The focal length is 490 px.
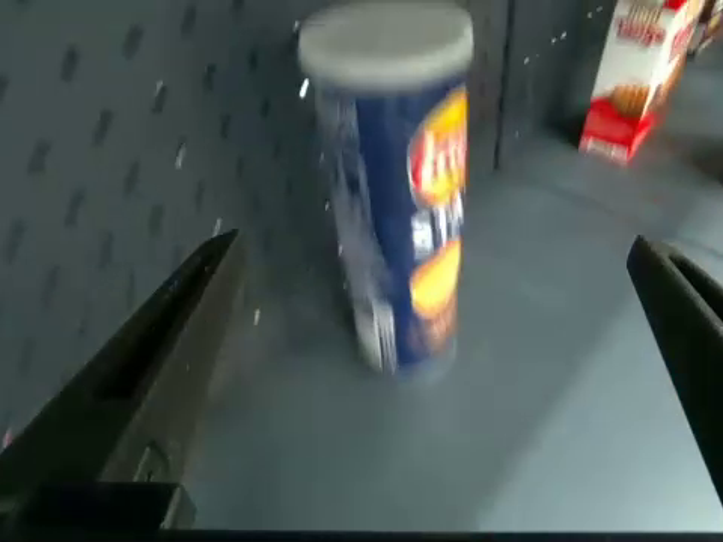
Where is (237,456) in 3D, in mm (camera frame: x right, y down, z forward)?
(-68, 103, 276)

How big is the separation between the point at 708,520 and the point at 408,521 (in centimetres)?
15.1

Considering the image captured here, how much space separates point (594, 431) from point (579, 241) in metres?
0.156

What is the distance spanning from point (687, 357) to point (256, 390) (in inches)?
9.80

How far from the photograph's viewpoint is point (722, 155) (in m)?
0.434

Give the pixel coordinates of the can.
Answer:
(398, 196)

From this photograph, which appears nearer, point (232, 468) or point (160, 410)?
point (160, 410)

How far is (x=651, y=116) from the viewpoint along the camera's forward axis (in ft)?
1.487

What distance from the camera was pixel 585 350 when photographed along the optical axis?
0.303m

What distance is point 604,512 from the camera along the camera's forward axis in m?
0.238

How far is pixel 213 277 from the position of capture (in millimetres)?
108

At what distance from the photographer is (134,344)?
0.090 meters

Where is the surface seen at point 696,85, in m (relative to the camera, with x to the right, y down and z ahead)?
(0.375, -0.208, 0.523)

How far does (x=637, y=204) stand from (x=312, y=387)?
0.998ft

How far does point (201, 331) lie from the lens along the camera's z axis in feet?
0.333

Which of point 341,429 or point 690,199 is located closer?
point 341,429

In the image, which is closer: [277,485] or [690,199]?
[277,485]

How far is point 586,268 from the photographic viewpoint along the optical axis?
0.349m
